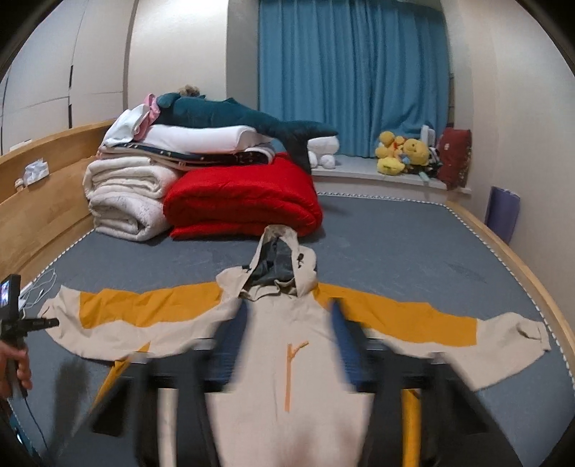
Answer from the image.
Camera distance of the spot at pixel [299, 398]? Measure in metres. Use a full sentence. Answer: The spot at pixel [299, 398] appears at a camera distance of 0.302 m.
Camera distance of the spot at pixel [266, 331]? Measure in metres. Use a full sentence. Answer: The spot at pixel [266, 331] appears at a camera distance of 0.427 m.
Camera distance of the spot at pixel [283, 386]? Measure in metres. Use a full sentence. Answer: The spot at pixel [283, 386] appears at a camera distance of 0.323 m.
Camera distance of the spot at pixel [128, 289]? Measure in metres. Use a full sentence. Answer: The spot at pixel [128, 289] appears at a camera distance of 0.543 m.
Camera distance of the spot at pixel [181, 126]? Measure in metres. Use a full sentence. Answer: The spot at pixel [181, 126] appears at a camera distance of 0.782 m.
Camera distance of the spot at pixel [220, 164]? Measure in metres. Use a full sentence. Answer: The spot at pixel [220, 164] appears at a camera distance of 0.755 m.
